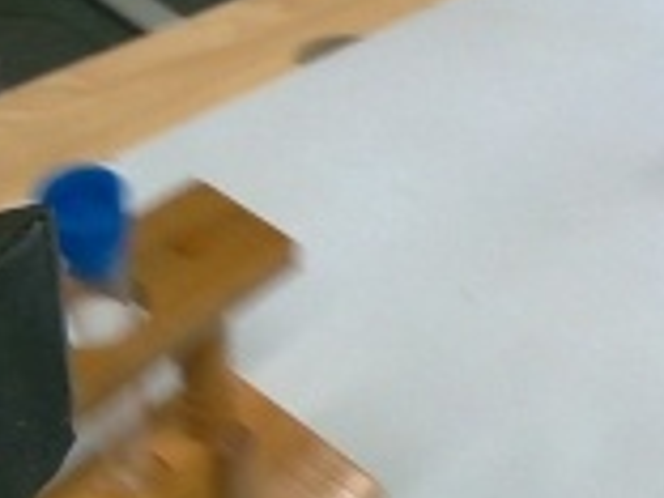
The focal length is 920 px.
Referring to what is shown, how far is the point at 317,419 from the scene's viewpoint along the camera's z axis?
0.288 metres

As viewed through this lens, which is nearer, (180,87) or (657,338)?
(657,338)

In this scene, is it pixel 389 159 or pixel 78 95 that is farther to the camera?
pixel 78 95

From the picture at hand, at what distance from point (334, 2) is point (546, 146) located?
7.24 inches

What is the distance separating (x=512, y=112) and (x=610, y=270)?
0.345ft

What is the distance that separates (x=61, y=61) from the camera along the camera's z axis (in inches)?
60.42

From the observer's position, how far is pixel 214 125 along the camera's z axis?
398 millimetres

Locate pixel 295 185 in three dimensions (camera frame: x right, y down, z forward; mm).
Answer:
(-14, -26, 372)

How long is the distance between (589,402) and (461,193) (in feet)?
0.359

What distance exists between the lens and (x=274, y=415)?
26.9 centimetres

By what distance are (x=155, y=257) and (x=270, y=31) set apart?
1.006 ft

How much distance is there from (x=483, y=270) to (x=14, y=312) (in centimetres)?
27.2

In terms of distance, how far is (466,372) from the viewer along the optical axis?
0.303m

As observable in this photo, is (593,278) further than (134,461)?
Yes

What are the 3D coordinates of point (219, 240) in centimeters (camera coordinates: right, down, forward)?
(-2.6, -0.2, 22.0)

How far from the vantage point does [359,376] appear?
300 millimetres

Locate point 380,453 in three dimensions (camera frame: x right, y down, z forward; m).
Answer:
(0.015, 0.061, 0.280)

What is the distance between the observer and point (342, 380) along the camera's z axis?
0.299 meters

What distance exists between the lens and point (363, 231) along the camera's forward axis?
352 millimetres

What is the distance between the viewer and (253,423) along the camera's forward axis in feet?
0.879

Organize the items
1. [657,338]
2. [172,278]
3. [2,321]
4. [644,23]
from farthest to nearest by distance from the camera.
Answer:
[644,23], [657,338], [172,278], [2,321]

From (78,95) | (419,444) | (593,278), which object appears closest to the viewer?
(419,444)

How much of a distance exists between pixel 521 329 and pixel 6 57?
55.06 inches
